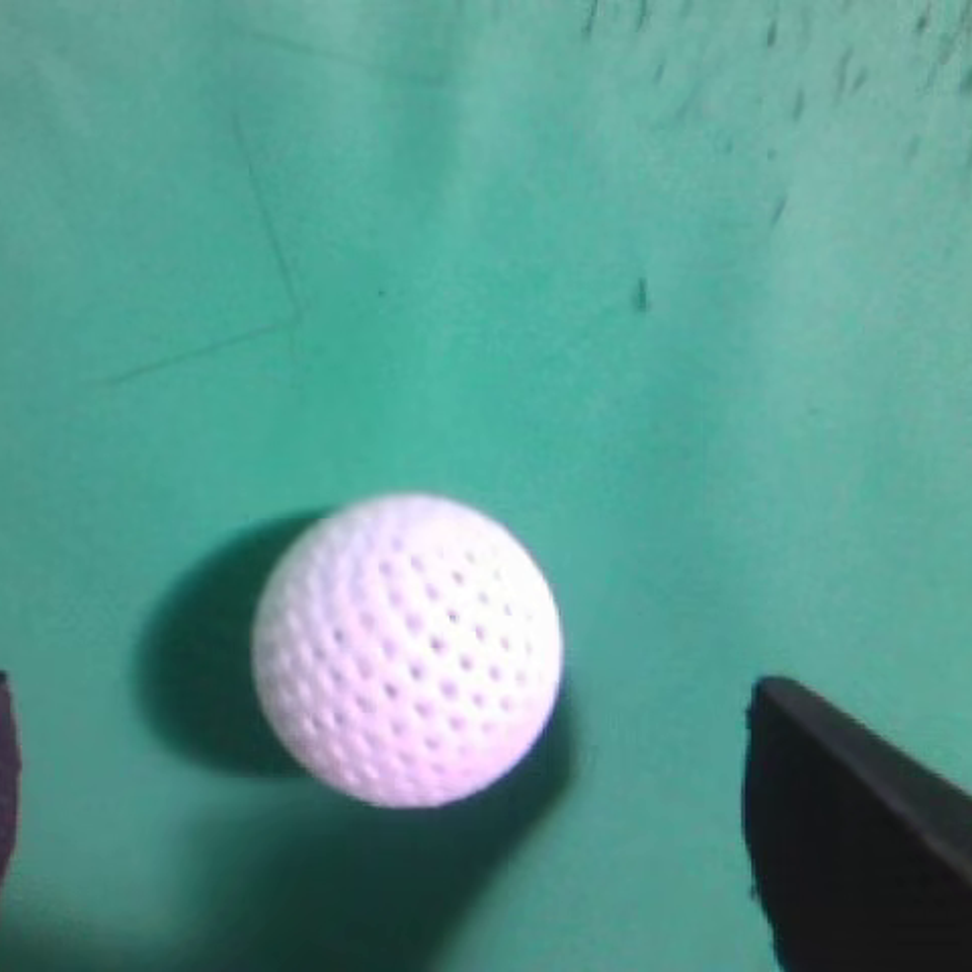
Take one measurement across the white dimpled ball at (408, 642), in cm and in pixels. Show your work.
Physical size ≈ 4.0 cm
Edge pixels: (408, 495), (408, 806)
Apparent size = 806 - 495 = 311 px
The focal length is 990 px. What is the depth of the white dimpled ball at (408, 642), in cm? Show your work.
Depth = focal length * physical size / apparent size = 990 * 4.0 / 311 = 12.7 cm
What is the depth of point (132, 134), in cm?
13.8
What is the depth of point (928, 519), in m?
0.15
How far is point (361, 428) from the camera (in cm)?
14.6
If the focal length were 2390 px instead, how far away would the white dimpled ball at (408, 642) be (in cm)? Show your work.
Depth = focal length * physical size / apparent size = 2390 * 4.0 / 311 = 30.7 cm
